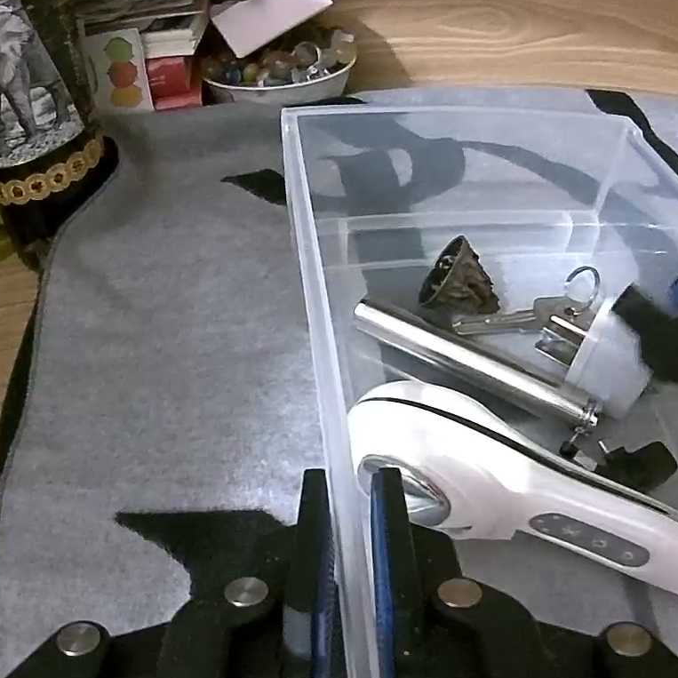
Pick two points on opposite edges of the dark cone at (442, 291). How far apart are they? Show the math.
Real size ≈ 3.0 cm
Edges: (420, 304), (484, 270)
Size in pixels = √((484 − 420)² + (304 − 270)²) = 72 px
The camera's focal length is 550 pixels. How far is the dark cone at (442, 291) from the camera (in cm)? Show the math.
Distance from the camera = focal length × real size ÷ size in pixels = 550 × 3.0 ÷ 72 = 22.9 cm
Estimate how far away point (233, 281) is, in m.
0.25
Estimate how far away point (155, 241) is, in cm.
26.5
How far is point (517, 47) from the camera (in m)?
0.41
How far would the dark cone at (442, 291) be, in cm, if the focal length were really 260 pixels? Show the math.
Distance from the camera = focal length × real size ÷ size in pixels = 260 × 3.0 ÷ 72 = 10.8 cm
